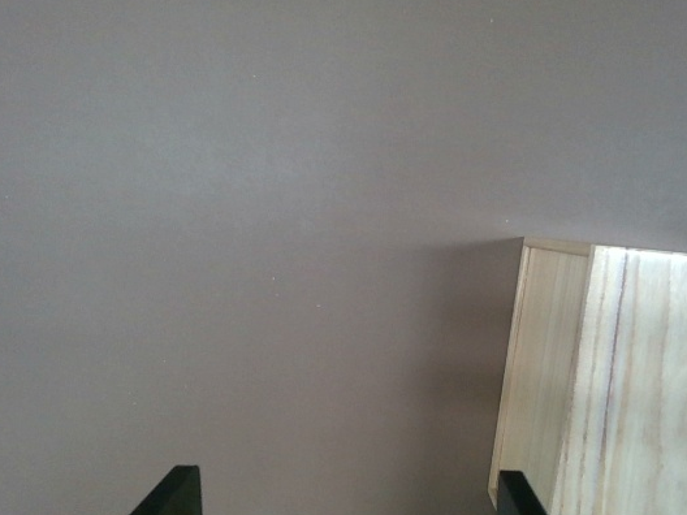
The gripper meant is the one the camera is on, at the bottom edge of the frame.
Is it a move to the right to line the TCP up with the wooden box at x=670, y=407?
Yes
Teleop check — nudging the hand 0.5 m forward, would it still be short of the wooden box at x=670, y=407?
No
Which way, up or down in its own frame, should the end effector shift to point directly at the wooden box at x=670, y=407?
Down
